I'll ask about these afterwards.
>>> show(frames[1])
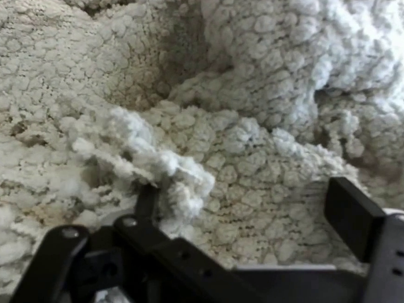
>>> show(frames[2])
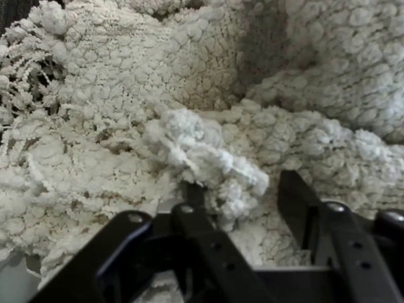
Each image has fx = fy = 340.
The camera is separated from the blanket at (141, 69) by 242 millimeters.
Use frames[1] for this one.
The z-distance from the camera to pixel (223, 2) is 171 millimeters.
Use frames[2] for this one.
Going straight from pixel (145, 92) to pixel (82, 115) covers 50 millimeters.
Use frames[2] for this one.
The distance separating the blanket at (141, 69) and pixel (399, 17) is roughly 156 millimeters.
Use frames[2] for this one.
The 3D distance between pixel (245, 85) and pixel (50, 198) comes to 145 millimeters.
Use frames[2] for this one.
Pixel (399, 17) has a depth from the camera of 156 millimeters.
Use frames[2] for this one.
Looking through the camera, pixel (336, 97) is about 175 millimeters away.
